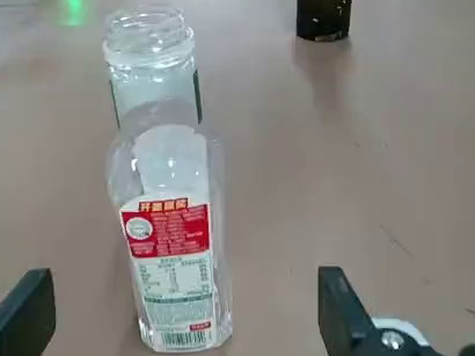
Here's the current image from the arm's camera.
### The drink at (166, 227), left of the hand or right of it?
Left, I think.

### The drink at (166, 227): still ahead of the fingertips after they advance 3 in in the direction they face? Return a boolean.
False

